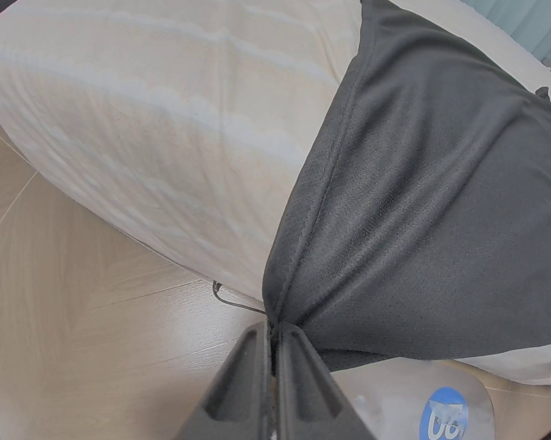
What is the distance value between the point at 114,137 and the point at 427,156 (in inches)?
8.99

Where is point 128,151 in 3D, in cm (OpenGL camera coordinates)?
(-11.4, 5.2, -16.4)

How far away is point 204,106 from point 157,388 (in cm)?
52.4

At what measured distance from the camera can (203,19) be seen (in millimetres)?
166

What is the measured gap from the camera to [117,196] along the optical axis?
23.8 centimetres

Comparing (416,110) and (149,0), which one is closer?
(416,110)

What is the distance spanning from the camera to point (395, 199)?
13.1 cm

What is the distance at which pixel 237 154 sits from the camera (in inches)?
5.42

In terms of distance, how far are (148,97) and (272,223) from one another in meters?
0.12

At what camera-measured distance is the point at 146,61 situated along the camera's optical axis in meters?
0.14

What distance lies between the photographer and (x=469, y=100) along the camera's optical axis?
0.18 m

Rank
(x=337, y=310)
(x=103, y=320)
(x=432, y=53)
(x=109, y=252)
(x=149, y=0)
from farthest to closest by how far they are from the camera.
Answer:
(x=109, y=252), (x=103, y=320), (x=432, y=53), (x=149, y=0), (x=337, y=310)

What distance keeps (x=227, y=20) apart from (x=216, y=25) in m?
0.01

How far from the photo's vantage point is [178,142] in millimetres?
144

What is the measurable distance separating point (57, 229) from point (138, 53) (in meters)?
0.56

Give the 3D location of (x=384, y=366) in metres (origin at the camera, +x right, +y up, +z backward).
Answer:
(0.128, -0.175, -0.246)

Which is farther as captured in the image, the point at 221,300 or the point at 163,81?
the point at 221,300

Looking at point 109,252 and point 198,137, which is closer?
point 198,137

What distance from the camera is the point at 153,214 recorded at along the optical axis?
22.8 centimetres

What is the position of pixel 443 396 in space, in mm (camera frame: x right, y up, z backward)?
(214, -229, -228)

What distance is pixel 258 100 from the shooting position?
0.460 ft

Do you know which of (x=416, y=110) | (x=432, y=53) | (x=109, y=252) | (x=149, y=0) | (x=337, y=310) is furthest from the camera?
(x=109, y=252)

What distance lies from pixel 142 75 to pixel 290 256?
158mm
